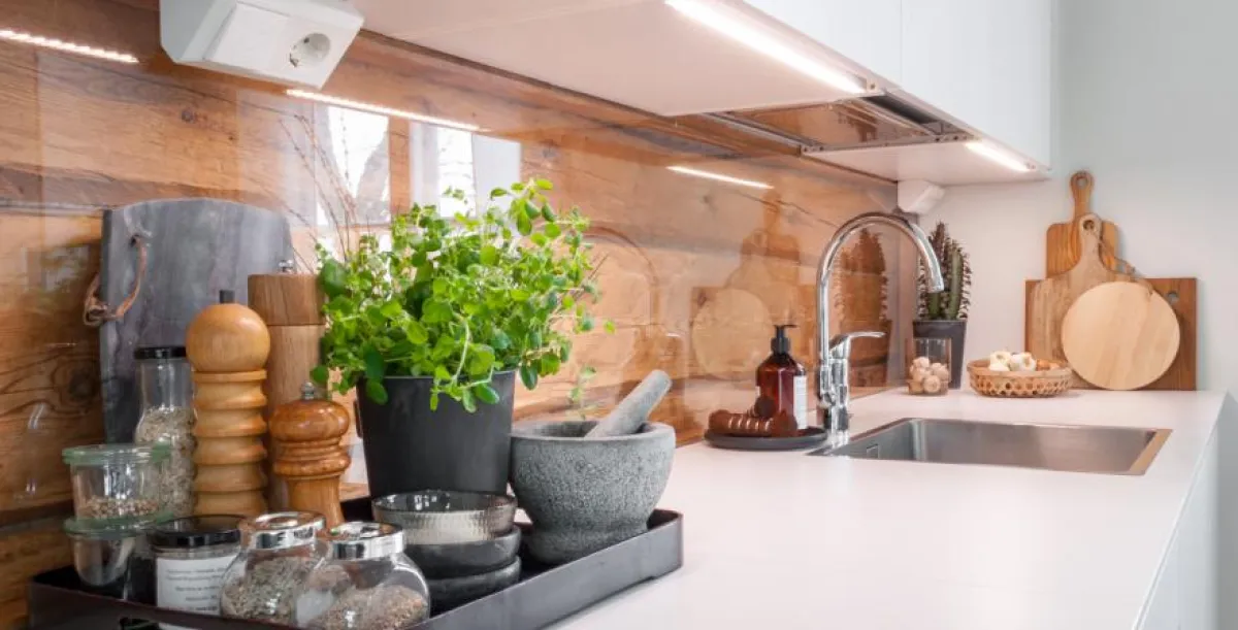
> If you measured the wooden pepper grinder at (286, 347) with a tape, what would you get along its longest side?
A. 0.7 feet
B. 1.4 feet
A.
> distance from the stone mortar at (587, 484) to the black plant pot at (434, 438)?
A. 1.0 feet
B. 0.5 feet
B.
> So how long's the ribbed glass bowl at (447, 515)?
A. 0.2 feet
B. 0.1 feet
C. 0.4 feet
C.
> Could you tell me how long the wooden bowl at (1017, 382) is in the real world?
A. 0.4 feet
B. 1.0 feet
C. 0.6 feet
C.
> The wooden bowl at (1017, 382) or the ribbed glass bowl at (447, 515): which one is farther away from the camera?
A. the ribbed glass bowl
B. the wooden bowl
B.
